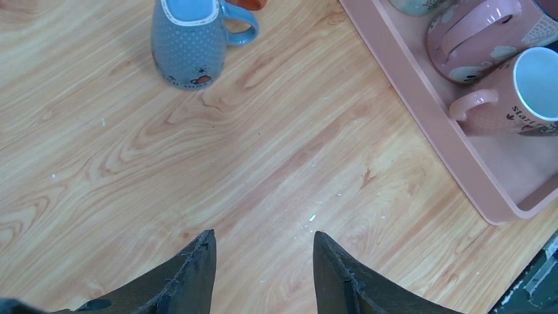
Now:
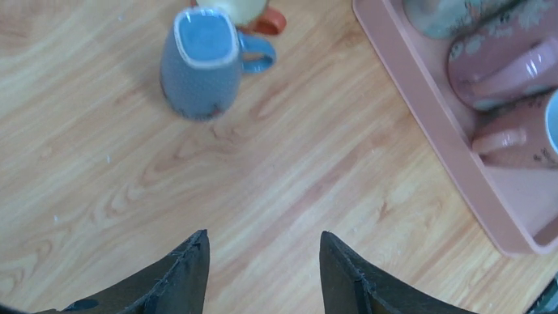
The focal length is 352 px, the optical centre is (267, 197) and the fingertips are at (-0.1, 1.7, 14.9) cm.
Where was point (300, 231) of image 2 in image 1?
[285, 193]
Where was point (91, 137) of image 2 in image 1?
[88, 102]
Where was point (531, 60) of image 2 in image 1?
[491, 14]
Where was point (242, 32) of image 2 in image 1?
[224, 0]
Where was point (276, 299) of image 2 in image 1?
[262, 258]
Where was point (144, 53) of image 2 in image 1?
[139, 28]
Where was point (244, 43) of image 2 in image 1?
[226, 8]
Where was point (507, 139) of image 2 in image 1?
[479, 99]
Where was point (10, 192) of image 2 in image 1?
[13, 151]
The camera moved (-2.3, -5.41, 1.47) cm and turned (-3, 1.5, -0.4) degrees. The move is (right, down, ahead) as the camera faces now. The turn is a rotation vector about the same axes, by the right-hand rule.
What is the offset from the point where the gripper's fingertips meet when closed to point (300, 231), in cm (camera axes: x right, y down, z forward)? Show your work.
Match in image 1: (285, 193)
Lens distortion: small
Corrected for the turn = (285, 193) rotated by (3, -1.5, 0.4) degrees = (276, 175)
Parallax in y = 175 − 231 = -56 px
Pixels from centre = 175 − 197 = -22 px
Depth = (focal length × move down − pixels from centre × move ahead) / parallax = (352 × (-5.41) − (-22) × 1.47) / (-56) = (-1904.32 − (-32.34)) / (-56) = -1871.98 / (-56) = 33.4 cm
Right of the camera = (x − centre x) × depth / focal length = (300 − 267) × 33.4 / 352 = 3.1 cm
Down from the camera = (y − centre y) × depth / focal length = (231 − 197) × 33.4 / 352 = 3.2 cm
Offset = (right, down, depth) − fingertips = (3.1, 3.2, 33.4) − (-0.1, 1.7, 14.9) = (3.2, 1.5, 18.5) cm
Would the fingertips close on that exact spot? no
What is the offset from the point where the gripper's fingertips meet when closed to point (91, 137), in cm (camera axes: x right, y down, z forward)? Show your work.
Match in image 1: (88, 102)
Lens distortion: small
Corrected for the turn = (88, 102) rotated by (3, -1.5, 0.4) degrees = (74, 79)
Parallax in y = 79 − 137 = -58 px
Pixels from centre = 79 − 197 = -118 px
Depth = (focal length × move down − pixels from centre × move ahead) / parallax = (352 × (-5.41) − (-118) × 1.47) / (-58) = (-1904.32 − (-173.46)) / (-58) = -1730.86 / (-58) = 29.8 cm
Right of the camera ≈ -15.1 cm
Down from the camera ≈ -5.2 cm
Offset = (right, down, depth) − fingertips = (-15.1, -5.2, 29.8) − (-0.1, 1.7, 14.9) = (-15.0, -6.9, 14.9) cm
Would the fingertips close on that exact spot? no
